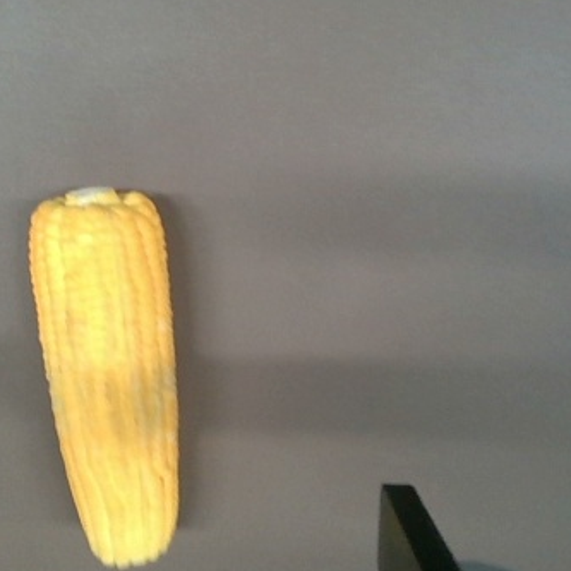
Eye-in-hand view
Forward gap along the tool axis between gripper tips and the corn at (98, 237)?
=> 0.079 metres
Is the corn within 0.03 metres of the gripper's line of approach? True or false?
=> False
